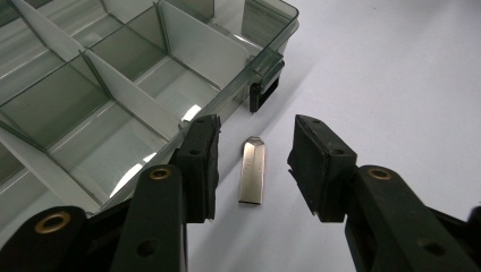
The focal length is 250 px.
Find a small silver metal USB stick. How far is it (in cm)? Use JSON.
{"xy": [253, 170], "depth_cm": 13.9}
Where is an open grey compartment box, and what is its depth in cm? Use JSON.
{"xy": [114, 85], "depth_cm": 12.7}
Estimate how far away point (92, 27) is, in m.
0.175
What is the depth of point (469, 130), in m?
0.169
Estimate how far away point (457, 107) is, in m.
0.177
